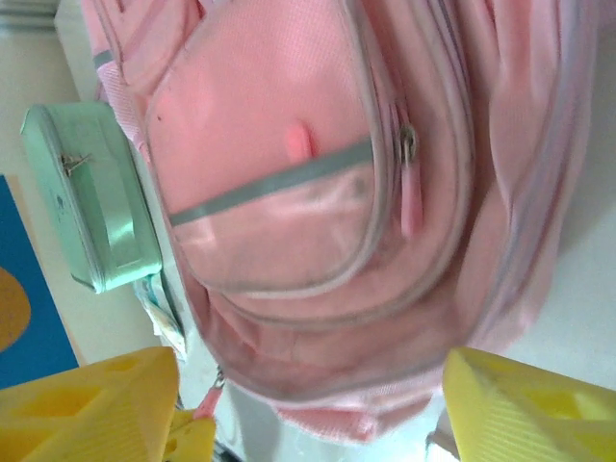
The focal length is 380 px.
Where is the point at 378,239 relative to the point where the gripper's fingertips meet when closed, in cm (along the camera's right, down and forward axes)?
(2.8, -3.0, 5.9)

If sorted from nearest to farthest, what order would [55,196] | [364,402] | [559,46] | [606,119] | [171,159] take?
1. [559,46]
2. [606,119]
3. [364,402]
4. [171,159]
5. [55,196]

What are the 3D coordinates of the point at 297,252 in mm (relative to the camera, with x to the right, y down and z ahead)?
(-3, 11, 185)

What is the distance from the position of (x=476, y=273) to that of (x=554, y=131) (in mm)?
53

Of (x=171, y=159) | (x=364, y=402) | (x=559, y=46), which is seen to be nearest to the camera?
(x=559, y=46)

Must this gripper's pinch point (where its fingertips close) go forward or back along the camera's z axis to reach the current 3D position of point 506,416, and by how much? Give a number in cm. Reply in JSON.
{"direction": "back", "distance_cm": 2.8}

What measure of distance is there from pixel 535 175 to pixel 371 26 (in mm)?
75

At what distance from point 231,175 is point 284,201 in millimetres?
54

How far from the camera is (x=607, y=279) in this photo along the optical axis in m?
0.149

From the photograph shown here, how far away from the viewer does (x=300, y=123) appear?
163mm

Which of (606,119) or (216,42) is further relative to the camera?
(216,42)

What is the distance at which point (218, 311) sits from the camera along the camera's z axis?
0.944 ft

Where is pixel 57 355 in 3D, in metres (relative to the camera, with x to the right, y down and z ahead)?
(-0.425, 0.217, 0.641)

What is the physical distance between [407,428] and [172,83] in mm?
288

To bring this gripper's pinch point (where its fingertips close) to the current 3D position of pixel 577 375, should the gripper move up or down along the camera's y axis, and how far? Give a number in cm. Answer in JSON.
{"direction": "down", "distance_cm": 3.2}

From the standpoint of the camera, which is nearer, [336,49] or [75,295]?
[336,49]

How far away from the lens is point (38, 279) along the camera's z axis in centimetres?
62.5

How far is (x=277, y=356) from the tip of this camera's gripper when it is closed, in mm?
151

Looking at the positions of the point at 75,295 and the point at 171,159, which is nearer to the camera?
the point at 171,159

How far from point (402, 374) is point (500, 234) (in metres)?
0.070

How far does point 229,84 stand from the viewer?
200 millimetres

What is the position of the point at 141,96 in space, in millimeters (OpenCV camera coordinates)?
(-131, -107, 301)

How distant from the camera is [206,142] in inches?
9.36

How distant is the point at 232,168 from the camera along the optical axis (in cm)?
21.9

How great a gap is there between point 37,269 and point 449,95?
2.343ft

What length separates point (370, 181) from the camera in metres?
0.144

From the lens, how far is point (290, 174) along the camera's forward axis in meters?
0.175
